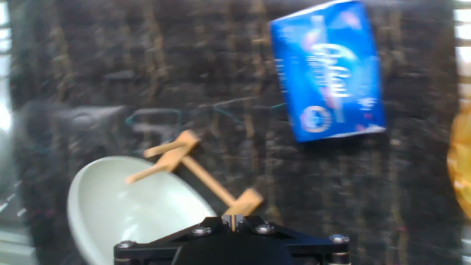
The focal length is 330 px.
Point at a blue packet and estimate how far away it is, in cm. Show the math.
Location: (322, 41)
Edge pixels: (279, 80), (379, 62)
Size in pixels = √((379 − 279)² + (80 − 62)²) = 102 px
Real size ≈ 10.8 cm
Distance = focal length × real size ÷ size in pixels = 330 × 10.8 ÷ 102 = 34.9 cm
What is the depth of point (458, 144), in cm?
35.6
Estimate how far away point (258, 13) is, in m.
0.416
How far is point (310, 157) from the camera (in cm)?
41.9
